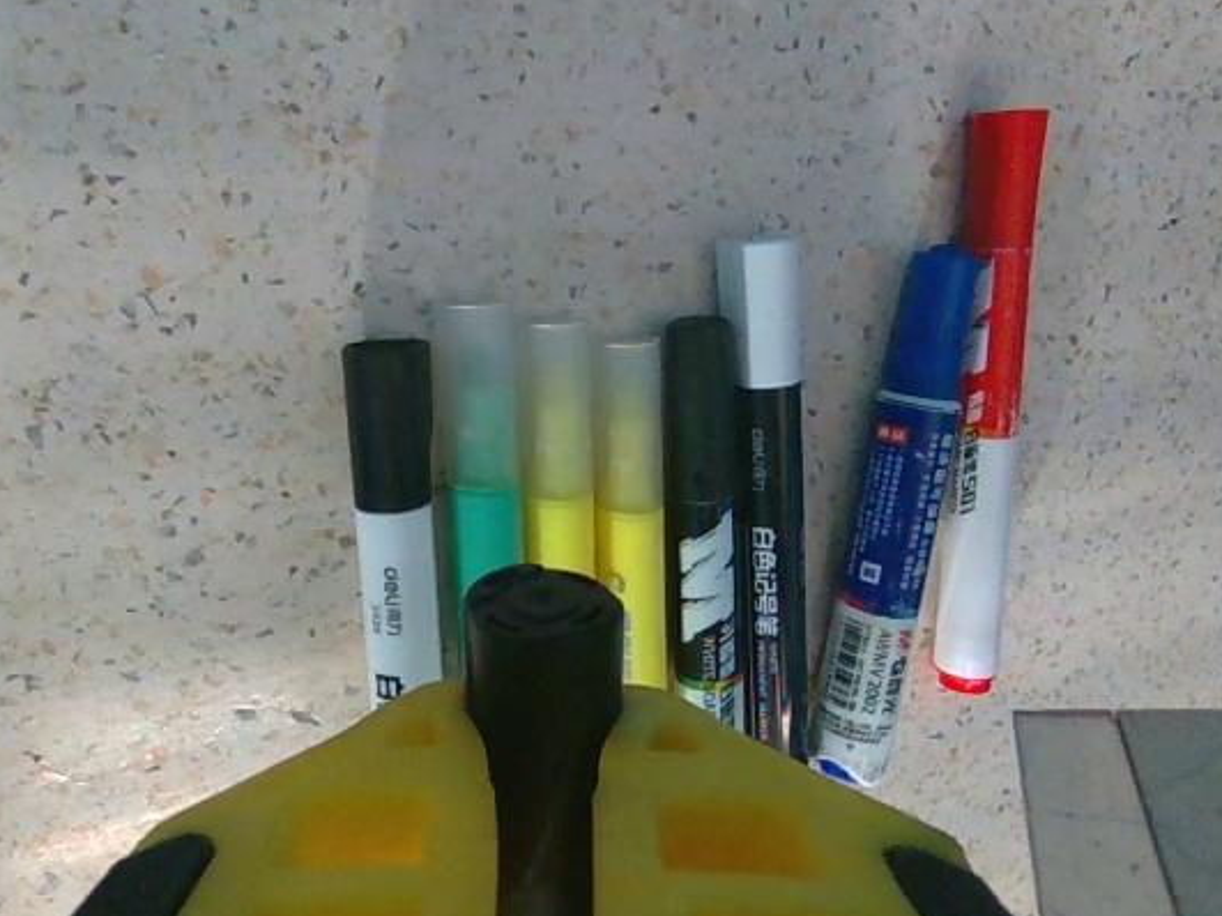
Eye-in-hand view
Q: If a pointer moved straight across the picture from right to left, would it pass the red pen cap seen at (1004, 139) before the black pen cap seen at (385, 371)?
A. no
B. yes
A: B
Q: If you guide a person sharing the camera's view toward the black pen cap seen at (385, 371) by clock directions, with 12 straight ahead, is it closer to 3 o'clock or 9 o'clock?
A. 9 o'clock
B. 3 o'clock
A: A
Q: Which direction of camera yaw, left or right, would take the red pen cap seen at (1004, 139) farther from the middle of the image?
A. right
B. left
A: B
